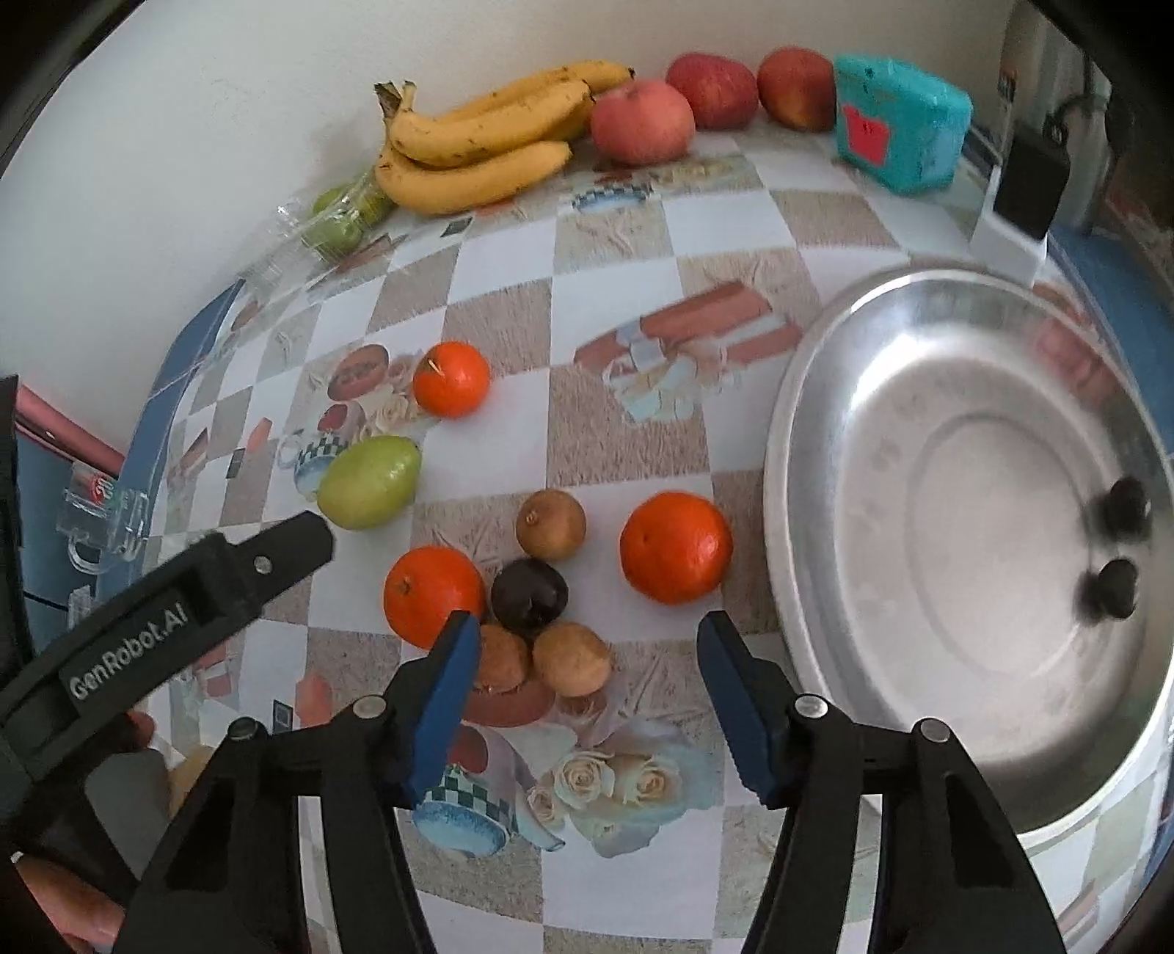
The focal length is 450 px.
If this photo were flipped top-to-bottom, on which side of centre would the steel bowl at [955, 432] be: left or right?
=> right
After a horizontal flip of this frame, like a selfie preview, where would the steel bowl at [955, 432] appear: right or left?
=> left
